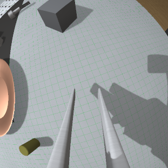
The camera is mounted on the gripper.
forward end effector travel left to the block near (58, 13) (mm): 73
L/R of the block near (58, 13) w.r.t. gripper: left
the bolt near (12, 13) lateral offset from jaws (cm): 22 left
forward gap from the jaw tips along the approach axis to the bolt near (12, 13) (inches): 6
